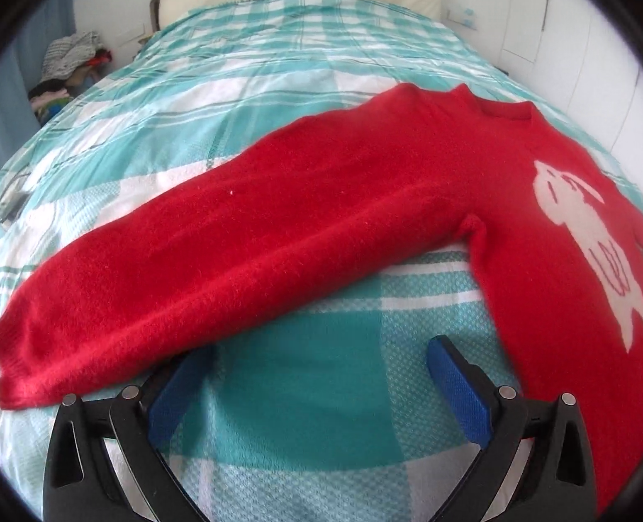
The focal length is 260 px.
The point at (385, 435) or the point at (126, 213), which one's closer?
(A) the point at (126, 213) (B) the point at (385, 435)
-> B
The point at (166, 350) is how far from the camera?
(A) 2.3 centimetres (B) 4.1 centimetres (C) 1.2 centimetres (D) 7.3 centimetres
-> D
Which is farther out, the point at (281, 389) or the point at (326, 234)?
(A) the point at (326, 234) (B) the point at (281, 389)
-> A
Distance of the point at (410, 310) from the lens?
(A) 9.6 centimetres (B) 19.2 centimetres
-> A
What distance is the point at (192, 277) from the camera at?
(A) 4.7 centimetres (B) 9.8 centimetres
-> B
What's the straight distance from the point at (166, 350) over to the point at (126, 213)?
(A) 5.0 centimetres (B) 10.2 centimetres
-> B
